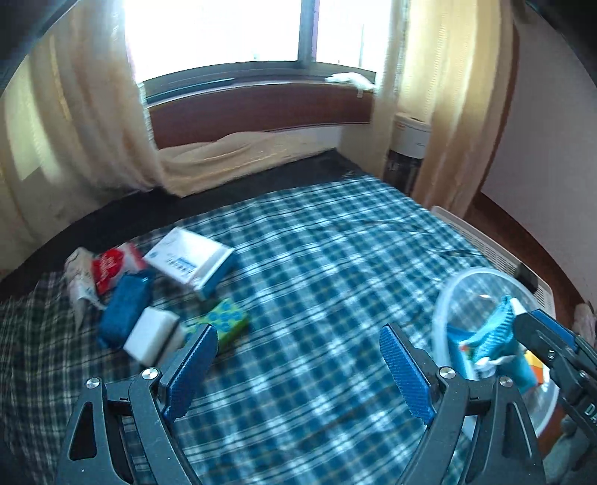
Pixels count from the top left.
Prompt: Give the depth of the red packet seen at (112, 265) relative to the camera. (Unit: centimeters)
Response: 21.1 centimeters.

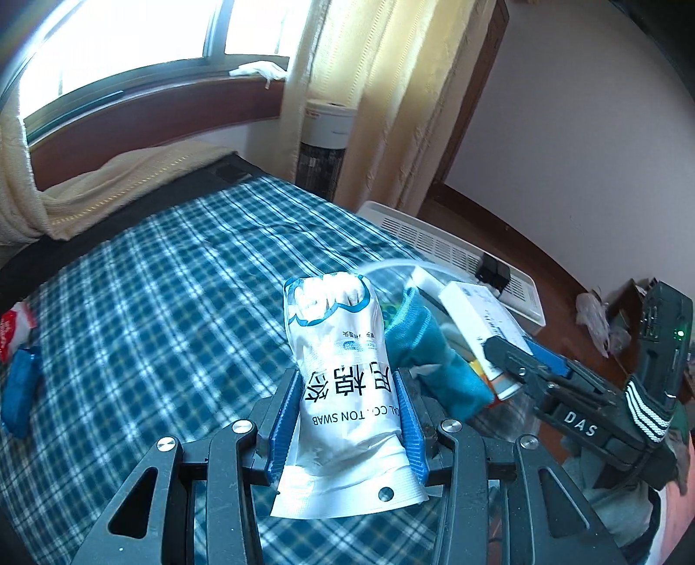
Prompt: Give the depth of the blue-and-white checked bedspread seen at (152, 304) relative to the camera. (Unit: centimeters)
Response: 20.3 centimeters.

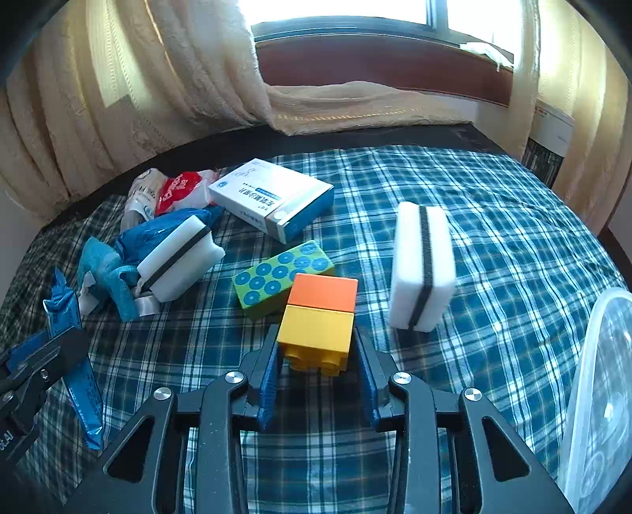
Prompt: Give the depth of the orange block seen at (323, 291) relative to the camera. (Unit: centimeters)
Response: 11.5 centimeters.

